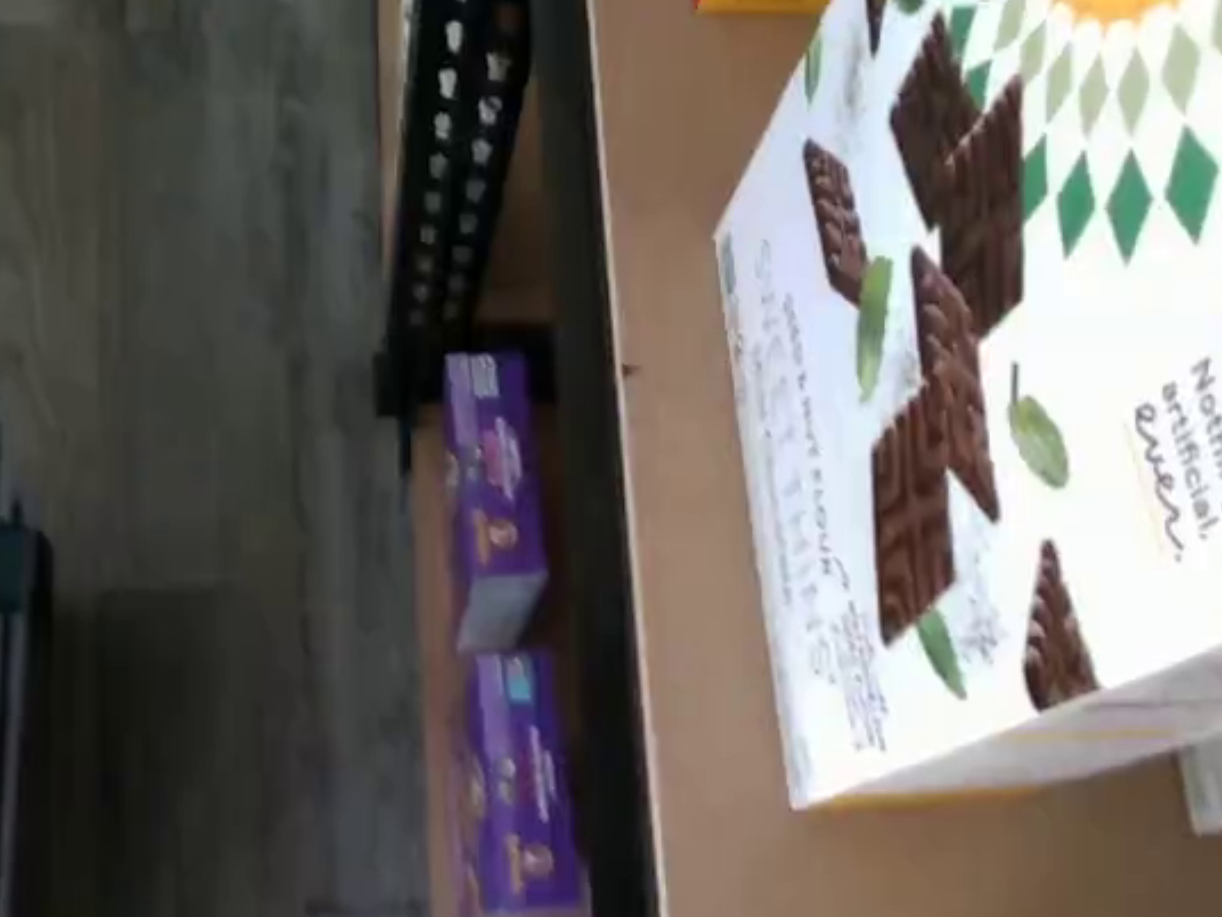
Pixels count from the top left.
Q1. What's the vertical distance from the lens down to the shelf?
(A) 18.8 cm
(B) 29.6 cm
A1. B

